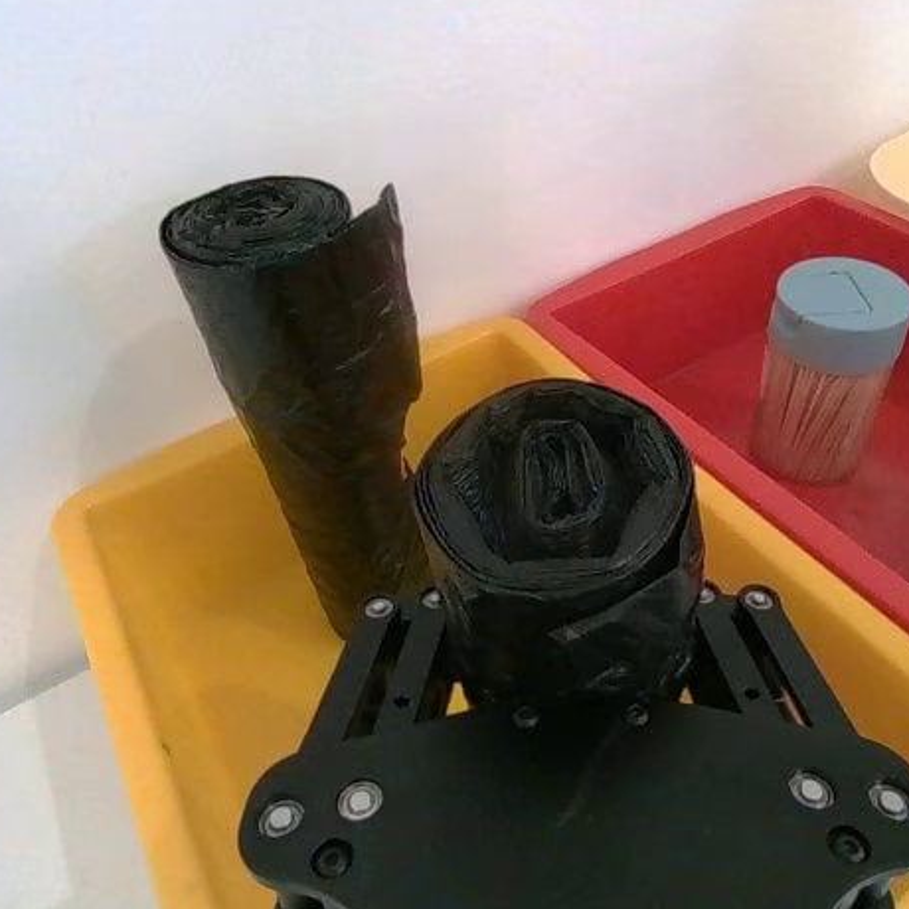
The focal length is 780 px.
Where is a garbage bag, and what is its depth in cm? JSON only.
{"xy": [293, 283], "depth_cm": 17.4}
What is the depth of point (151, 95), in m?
0.218
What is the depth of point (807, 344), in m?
0.282
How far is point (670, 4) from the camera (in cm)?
29.5
